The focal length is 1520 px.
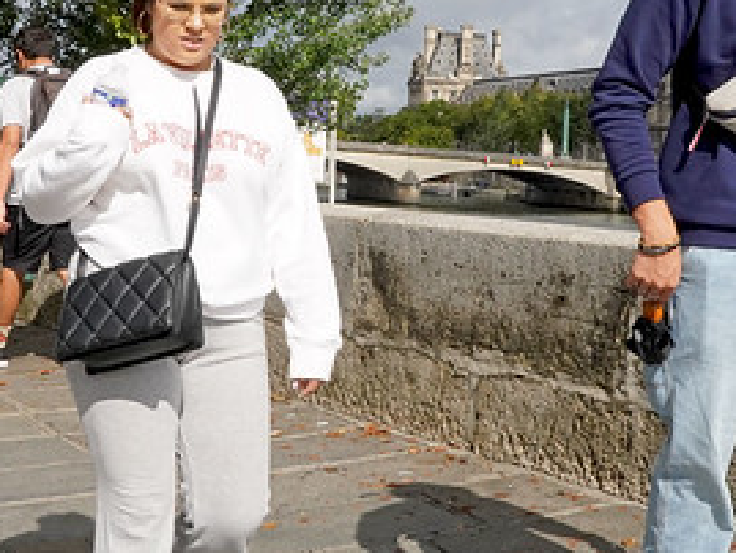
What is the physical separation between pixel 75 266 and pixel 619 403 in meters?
2.46

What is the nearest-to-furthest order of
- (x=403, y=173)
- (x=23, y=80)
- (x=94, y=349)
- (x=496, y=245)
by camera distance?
(x=94, y=349) → (x=496, y=245) → (x=23, y=80) → (x=403, y=173)

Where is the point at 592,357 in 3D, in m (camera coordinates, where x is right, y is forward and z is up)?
(0.74, 4.96, -0.27)

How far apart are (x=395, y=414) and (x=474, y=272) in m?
0.76

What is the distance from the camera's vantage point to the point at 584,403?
5.00 m

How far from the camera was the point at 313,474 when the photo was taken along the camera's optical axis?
17.2ft

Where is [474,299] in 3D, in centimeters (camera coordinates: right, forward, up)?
(39, 555, -9)

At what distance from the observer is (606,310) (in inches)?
193

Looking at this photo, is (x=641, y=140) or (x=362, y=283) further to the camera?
(x=362, y=283)

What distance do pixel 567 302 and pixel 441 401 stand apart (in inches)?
33.6

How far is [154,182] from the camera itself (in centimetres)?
277

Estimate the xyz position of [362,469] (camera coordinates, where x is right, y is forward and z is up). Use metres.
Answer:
(-0.02, 5.32, -0.67)

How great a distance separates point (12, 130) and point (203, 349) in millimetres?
3671

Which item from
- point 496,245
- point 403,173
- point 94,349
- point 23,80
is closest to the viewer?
point 94,349

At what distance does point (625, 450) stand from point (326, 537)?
105 centimetres

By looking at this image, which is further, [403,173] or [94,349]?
[403,173]

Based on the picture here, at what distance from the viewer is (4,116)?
6.52m

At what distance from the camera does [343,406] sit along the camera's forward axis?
6.34 m

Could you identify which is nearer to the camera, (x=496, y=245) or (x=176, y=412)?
(x=176, y=412)

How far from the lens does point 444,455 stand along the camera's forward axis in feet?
18.1

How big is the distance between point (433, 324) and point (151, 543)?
123 inches

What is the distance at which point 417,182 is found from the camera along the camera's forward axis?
261 feet

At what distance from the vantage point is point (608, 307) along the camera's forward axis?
4.89 meters
